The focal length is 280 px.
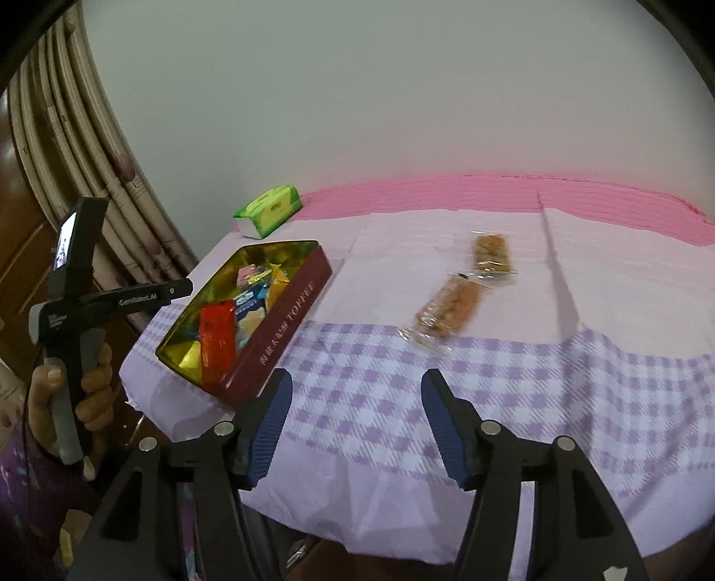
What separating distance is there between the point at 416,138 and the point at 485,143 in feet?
0.460

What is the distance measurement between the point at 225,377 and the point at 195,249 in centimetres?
103.9

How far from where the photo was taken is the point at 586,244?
271 millimetres

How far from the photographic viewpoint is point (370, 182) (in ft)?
1.916

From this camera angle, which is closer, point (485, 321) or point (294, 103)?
point (485, 321)

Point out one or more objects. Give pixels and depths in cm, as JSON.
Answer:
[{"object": "tabletop", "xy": [372, 402], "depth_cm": 22.9}]

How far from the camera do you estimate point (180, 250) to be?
3.302ft

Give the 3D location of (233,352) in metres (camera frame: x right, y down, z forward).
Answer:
(-0.142, 0.056, 0.292)

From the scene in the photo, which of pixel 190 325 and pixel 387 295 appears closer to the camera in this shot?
pixel 387 295

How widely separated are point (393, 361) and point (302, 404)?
0.096 m

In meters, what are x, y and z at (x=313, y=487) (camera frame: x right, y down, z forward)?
(-0.035, 0.150, 0.186)

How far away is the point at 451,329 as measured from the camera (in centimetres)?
24.6

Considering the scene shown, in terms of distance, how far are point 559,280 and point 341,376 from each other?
0.264 m

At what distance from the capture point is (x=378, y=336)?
0.278m

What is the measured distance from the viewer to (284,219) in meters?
0.577

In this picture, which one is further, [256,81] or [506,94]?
[256,81]

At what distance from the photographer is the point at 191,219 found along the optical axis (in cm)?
90.1

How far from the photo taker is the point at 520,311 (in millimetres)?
244
